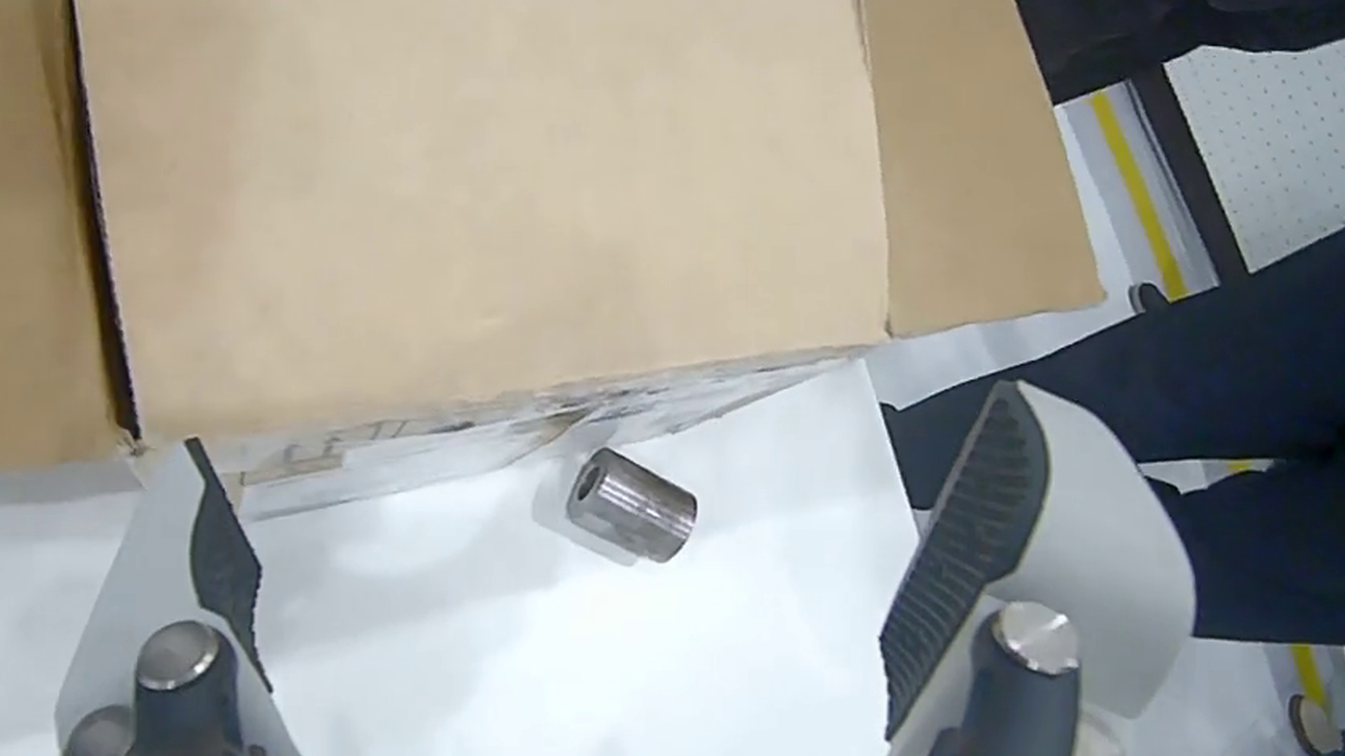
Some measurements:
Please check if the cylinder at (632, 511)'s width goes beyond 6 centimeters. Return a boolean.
false
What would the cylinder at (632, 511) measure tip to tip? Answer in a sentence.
Measured end to end, the cylinder at (632, 511) is approximately 5.6 centimeters.
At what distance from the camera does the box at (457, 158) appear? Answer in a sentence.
The z-distance from the camera to the box at (457, 158) is 18.9 centimeters.
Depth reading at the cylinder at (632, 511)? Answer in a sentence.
The cylinder at (632, 511) sits 33.9 centimeters from the camera.
